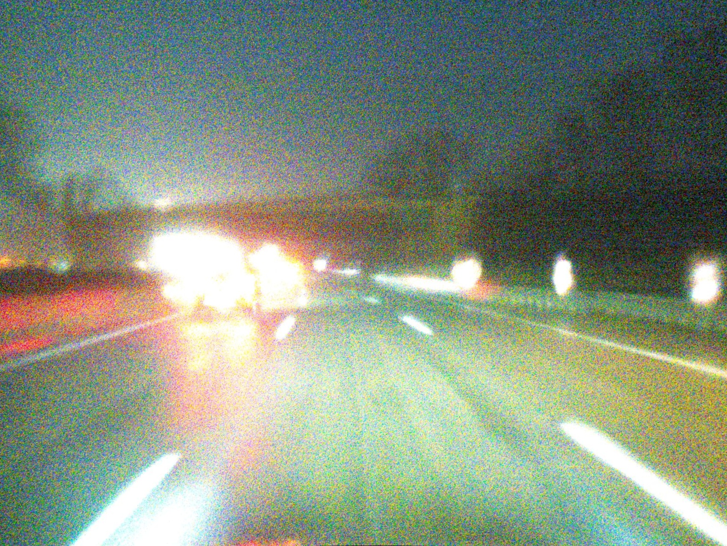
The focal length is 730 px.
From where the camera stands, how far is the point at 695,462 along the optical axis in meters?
6.13

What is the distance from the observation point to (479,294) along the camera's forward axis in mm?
42240

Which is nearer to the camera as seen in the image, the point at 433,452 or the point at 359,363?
the point at 433,452

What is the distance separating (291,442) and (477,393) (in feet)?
11.3

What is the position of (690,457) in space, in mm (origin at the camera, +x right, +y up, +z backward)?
(2816, -1511, -6310)

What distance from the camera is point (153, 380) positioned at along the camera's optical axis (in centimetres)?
1033

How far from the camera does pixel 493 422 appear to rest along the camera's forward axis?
7.72 meters

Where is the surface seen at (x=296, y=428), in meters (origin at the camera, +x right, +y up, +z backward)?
(-0.66, -1.47, -7.31)

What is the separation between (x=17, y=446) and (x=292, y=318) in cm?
1707

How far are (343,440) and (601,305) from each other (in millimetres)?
21520

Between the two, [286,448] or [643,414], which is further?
[643,414]

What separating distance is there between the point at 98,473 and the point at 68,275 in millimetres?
19223

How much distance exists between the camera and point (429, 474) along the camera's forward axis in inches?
221

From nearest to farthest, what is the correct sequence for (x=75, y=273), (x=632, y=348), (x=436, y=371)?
1. (x=436, y=371)
2. (x=632, y=348)
3. (x=75, y=273)

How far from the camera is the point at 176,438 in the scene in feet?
22.2

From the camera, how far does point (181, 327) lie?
68.1 feet

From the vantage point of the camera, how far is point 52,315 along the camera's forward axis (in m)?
16.8

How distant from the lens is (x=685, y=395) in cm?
921

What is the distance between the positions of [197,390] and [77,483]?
4255 millimetres

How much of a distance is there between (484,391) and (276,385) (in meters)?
2.83

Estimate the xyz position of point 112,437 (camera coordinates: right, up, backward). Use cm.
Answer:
(-235, -146, -688)

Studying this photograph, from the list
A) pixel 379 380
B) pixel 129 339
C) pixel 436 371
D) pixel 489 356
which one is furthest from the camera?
pixel 129 339

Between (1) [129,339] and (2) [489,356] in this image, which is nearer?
(2) [489,356]
